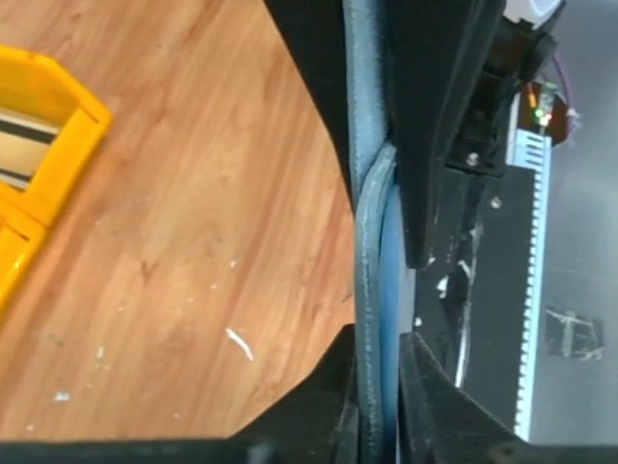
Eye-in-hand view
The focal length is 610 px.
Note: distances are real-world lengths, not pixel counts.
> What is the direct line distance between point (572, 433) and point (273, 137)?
Around 38.2 cm, point to point.
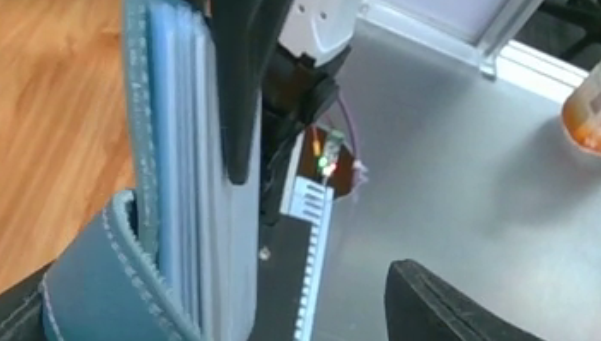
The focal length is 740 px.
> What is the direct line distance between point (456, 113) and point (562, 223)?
Around 16.6 cm, point to point.
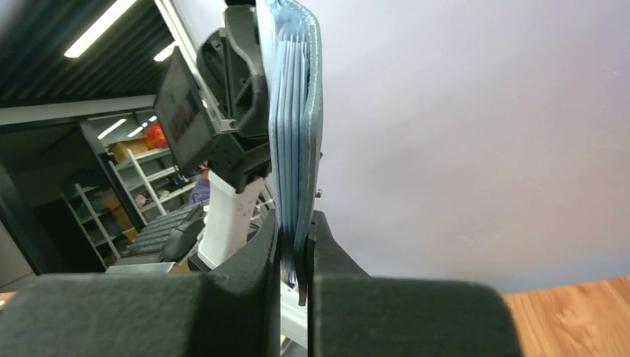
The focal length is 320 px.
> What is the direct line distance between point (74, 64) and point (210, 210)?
Around 387.2 cm, point to point.
